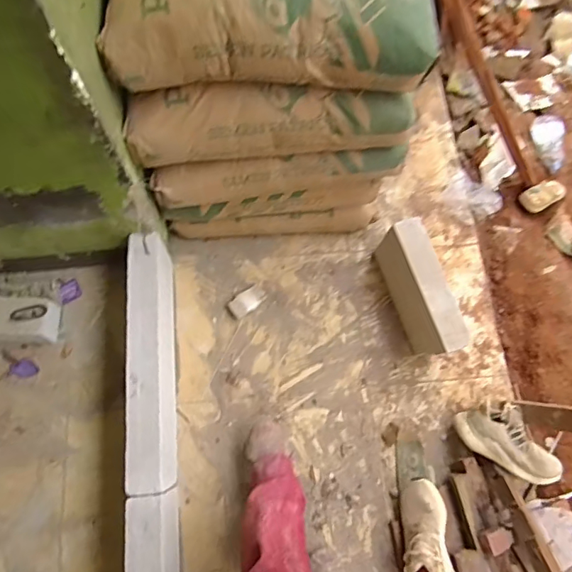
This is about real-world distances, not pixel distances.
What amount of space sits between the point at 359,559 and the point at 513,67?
1.84 meters

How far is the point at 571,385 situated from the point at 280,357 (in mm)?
867

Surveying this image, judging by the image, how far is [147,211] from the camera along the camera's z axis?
1116 mm

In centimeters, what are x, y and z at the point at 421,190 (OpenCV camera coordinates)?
(44.8, -31.4, 154.1)

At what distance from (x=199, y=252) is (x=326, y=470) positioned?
70.5 cm

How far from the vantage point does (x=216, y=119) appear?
904 millimetres

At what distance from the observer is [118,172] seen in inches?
36.26

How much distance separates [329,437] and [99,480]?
0.61m

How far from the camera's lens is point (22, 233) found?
3.709 ft

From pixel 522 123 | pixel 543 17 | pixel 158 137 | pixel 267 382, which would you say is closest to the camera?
pixel 158 137

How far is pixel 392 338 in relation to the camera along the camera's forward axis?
1.35 m

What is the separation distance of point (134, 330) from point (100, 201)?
30.8cm

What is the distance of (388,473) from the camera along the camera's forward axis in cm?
123.1

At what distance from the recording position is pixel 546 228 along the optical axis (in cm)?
155.8

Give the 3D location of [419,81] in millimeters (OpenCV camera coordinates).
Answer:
(243, -373, 853)

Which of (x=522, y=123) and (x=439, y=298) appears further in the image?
(x=522, y=123)

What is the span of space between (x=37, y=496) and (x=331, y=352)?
0.85 metres

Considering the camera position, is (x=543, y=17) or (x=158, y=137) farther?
(x=543, y=17)

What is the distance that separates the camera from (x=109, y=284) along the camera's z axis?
1368 mm

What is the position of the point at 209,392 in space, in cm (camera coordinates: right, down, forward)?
(-20.9, 29.2, 127.9)

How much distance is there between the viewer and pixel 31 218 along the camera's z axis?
1.08 meters

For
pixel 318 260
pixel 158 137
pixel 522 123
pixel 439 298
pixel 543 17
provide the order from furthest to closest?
pixel 543 17 > pixel 522 123 > pixel 318 260 > pixel 439 298 > pixel 158 137
